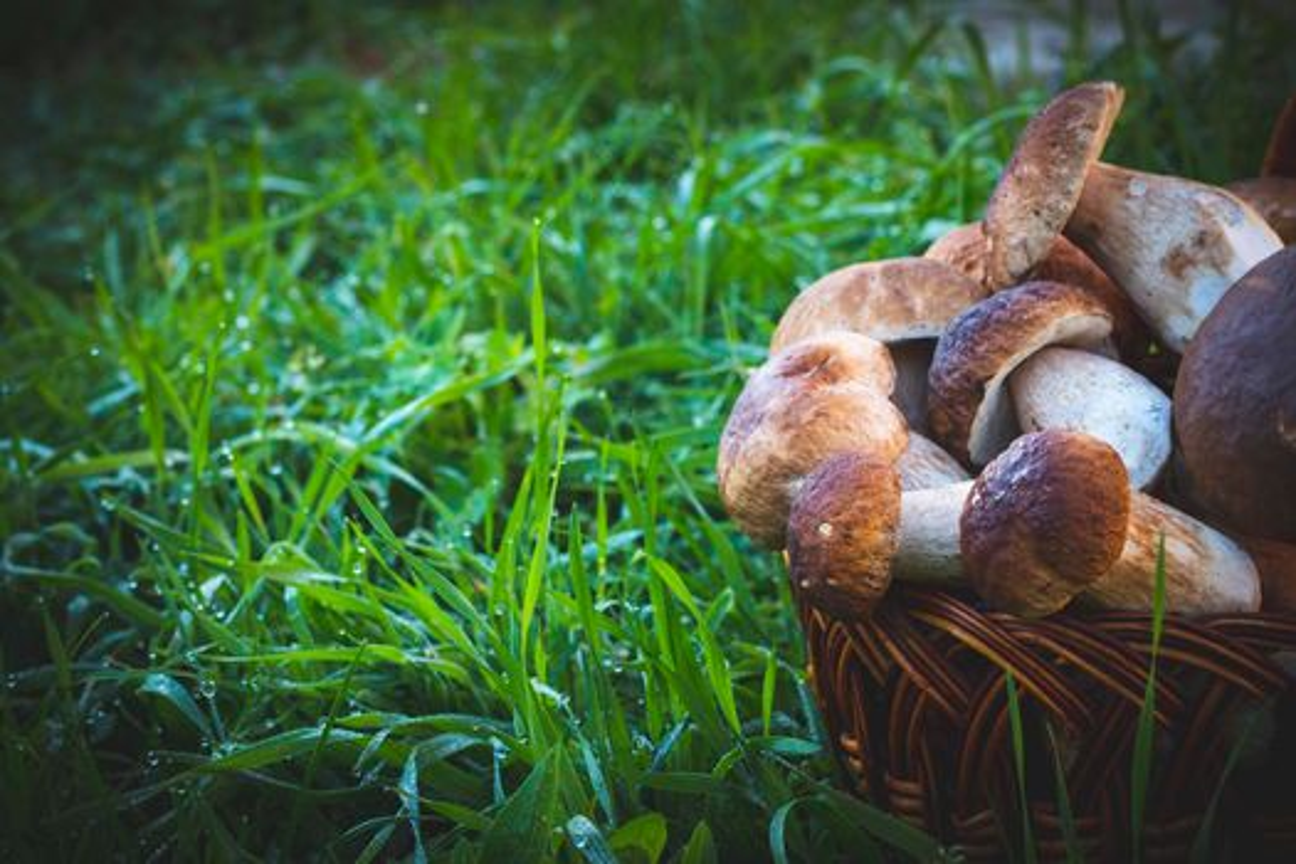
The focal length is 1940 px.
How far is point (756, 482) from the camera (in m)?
0.648
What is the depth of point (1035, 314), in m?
0.654
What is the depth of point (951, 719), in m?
0.604
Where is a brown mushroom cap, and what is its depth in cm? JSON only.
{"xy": [803, 425], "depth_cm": 63.9}
